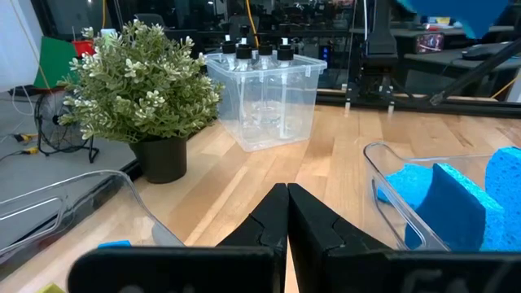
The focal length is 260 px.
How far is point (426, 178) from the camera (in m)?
0.37
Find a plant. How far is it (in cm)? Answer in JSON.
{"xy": [145, 98], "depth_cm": 30.1}
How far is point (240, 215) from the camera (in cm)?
33.8
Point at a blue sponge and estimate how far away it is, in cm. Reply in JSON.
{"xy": [458, 210], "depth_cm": 19.8}
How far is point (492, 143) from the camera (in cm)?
51.5
